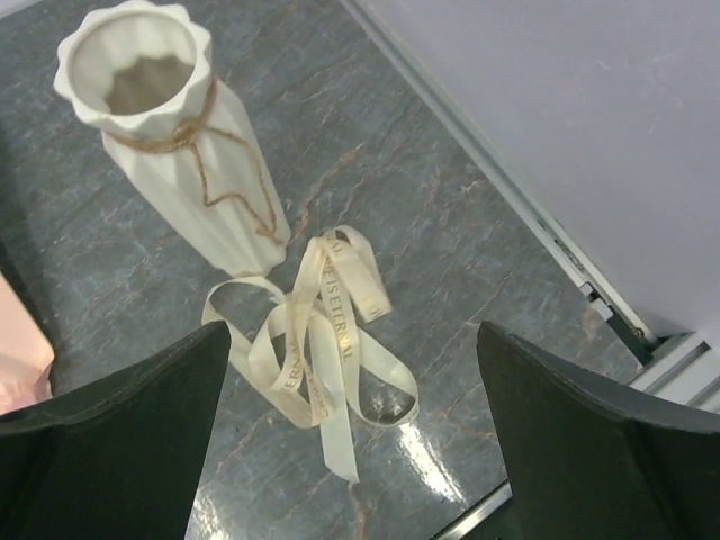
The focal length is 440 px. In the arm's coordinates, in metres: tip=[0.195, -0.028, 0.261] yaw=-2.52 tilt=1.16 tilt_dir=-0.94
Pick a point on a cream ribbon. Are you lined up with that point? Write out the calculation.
Cream ribbon: at (339, 267)
Where the gripper would land, going straight down: (359, 377)
Offset right in the picture ≈ -0.018 m
Offset up in the picture ≈ 0.102 m
Picture right, in the arm's axes = (cos(yaw), sin(yaw)) = (cos(-2.52), sin(-2.52)) = (-0.813, -0.582)
Picture up, in the arm's axes = (-sin(yaw), cos(yaw)) = (0.582, -0.813)
Move = offset right × picture right + offset up × picture up = -0.018 × (-0.813, -0.582) + 0.102 × (0.582, -0.813) = (0.074, -0.072) m
Goal = tip + move = (0.195, -0.028) + (0.074, -0.072) = (0.269, -0.100) m
Distance to move = √(0.074² + (-0.072)²) = 0.103 m
Lined up (within 0.02 m)? 0.103 ≥ 0.02, so no
